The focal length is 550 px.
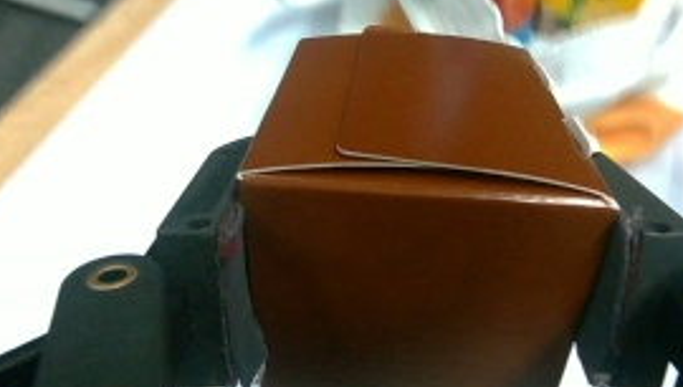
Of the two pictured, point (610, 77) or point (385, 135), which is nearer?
point (385, 135)

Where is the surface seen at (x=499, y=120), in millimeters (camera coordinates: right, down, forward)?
(27, -12, 92)

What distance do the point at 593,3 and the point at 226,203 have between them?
34.4 centimetres

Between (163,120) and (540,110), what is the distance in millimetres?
324

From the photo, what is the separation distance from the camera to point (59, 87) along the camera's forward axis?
436mm

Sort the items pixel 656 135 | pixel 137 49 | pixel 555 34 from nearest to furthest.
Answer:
pixel 656 135 → pixel 555 34 → pixel 137 49

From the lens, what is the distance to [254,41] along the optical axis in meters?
0.413

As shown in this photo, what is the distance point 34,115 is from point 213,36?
5.89 inches

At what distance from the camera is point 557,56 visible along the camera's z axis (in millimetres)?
238

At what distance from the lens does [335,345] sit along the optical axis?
0.299ft

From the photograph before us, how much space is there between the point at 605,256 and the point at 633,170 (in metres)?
0.267

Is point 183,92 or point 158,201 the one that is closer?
point 158,201

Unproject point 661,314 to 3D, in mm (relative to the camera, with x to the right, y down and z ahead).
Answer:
(45, 17, 77)

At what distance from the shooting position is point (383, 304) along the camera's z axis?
0.086 meters

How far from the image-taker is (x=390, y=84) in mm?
103

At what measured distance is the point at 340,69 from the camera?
11.6cm

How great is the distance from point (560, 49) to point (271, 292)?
20.0 centimetres

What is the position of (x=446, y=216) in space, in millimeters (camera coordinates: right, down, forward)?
(15, 3, 77)

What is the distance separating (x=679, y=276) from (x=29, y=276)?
1.091ft

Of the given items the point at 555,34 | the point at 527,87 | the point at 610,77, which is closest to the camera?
the point at 527,87

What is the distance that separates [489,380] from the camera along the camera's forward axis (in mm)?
93

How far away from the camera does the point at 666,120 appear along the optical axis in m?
0.296

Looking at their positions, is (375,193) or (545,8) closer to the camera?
(375,193)
